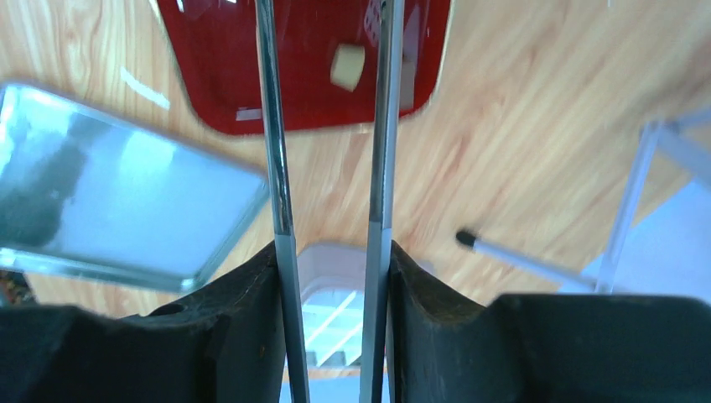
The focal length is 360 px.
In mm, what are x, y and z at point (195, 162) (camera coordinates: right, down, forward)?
(-119, -28, 274)

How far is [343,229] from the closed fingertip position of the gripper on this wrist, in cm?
22.5

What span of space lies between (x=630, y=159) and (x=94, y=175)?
20.11 inches

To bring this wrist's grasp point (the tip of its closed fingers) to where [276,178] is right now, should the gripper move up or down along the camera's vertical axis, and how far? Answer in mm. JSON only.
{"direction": "up", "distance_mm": 24}

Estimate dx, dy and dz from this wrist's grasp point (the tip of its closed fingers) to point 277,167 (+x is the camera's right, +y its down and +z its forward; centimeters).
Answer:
(-1.6, -2.7, -4.4)

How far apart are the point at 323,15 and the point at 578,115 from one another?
0.819ft

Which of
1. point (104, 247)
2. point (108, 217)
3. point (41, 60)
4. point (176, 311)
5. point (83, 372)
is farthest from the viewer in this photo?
point (104, 247)

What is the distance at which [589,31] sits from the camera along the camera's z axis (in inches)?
10.49

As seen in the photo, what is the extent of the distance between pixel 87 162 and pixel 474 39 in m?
0.291

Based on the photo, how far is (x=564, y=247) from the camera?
1.626ft

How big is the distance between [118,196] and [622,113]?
0.450 m

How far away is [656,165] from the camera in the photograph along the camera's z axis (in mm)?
403

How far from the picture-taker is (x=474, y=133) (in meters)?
0.315

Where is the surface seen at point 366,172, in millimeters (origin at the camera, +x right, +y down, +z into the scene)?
(13, -24, 324)

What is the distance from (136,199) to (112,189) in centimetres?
1.8

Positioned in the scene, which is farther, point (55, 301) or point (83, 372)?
point (55, 301)

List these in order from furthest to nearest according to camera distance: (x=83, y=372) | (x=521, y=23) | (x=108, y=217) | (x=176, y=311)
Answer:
(x=108, y=217) > (x=521, y=23) > (x=176, y=311) > (x=83, y=372)

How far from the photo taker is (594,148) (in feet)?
1.187

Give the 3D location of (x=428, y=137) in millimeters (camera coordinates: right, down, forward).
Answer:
(65, -53, 308)

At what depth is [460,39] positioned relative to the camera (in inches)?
9.89

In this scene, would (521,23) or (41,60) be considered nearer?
(41,60)

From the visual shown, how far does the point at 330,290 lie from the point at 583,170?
11.67 inches

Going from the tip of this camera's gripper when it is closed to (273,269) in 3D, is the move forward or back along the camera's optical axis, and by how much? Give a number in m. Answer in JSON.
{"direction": "back", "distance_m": 0.044}

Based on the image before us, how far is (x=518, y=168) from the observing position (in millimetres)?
360

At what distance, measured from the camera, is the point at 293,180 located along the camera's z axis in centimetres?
31.3

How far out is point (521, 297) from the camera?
3.4 cm

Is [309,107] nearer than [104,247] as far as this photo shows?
Yes
